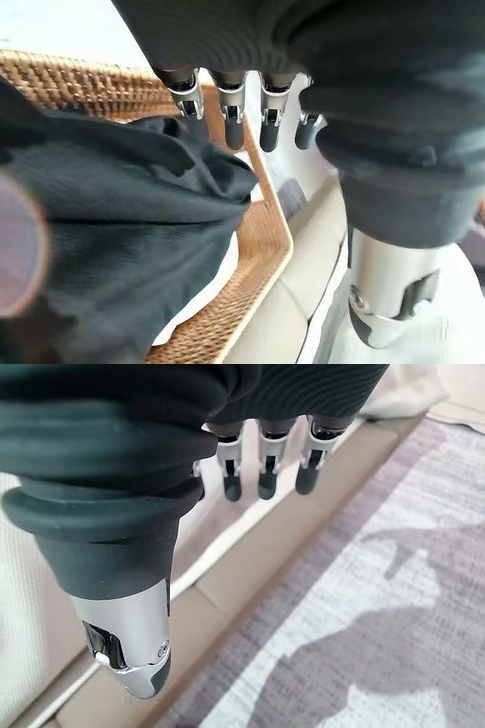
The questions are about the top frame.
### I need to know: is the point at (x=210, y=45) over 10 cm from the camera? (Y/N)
N

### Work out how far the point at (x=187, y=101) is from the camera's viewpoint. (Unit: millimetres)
142 mm

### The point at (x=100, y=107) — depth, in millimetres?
245 mm

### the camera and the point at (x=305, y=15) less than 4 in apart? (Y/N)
Y

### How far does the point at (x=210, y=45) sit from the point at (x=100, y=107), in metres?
0.229 m

